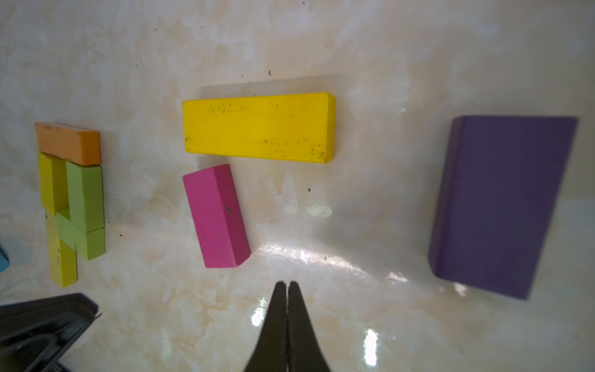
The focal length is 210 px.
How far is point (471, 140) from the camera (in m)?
0.076
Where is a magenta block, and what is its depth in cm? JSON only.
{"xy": [215, 215], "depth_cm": 13.2}
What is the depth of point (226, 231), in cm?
13.0
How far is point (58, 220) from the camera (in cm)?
22.4
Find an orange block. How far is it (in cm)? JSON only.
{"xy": [67, 142], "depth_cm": 19.3}
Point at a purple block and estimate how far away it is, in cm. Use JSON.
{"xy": [502, 203], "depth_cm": 7.5}
